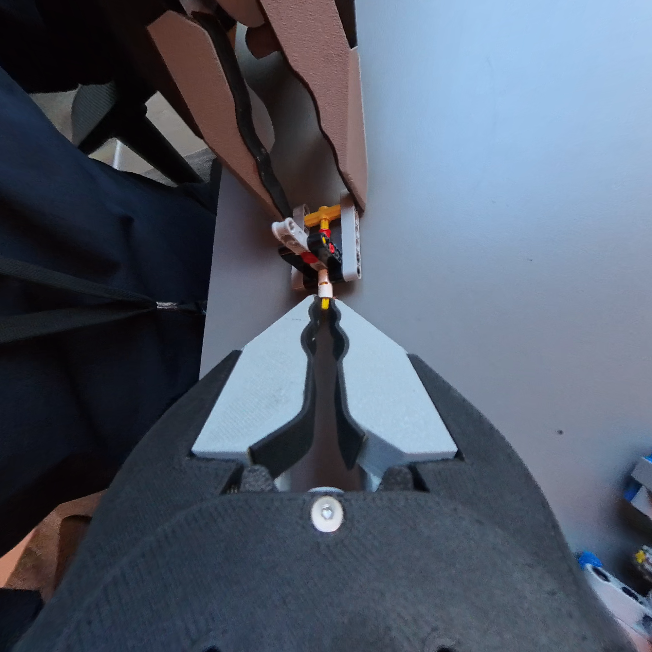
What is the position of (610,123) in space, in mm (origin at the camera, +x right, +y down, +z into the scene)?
(117, -83, 112)

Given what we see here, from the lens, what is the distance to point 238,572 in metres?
0.04

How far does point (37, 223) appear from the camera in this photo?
0.18 meters

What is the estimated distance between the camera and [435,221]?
13.9cm

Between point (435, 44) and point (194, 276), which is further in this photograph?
point (194, 276)

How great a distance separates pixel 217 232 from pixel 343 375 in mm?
173

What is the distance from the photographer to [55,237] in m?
0.19

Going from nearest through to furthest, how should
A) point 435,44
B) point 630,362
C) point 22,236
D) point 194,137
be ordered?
point 630,362 → point 435,44 → point 22,236 → point 194,137

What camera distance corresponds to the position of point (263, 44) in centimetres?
14.8

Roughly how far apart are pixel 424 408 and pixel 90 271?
0.25 m

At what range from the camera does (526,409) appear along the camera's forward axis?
0.375 ft

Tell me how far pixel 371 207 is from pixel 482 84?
0.251 feet

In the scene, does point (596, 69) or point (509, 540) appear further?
point (596, 69)

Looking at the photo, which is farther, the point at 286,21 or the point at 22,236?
the point at 22,236

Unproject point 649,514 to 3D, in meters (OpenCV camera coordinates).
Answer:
(0.100, 0.058, 0.084)

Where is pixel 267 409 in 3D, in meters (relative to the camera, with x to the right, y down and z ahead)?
(-0.016, 0.023, 0.075)

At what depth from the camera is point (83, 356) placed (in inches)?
8.03

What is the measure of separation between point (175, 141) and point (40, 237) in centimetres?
162.7

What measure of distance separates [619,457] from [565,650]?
3.92 inches

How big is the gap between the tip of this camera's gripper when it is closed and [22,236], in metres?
0.20

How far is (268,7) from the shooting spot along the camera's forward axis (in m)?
0.10

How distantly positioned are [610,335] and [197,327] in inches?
11.02

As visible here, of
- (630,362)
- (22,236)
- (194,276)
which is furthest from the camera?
(194,276)

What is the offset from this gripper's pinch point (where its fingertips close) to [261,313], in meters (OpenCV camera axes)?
(-0.042, 0.006, 0.028)

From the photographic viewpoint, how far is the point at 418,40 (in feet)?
0.50

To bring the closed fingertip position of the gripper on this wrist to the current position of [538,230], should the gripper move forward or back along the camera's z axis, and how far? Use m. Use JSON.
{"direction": "back", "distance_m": 0.033}

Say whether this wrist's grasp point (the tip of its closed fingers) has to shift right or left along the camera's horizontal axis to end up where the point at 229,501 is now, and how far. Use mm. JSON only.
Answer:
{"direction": "left", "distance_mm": 18}
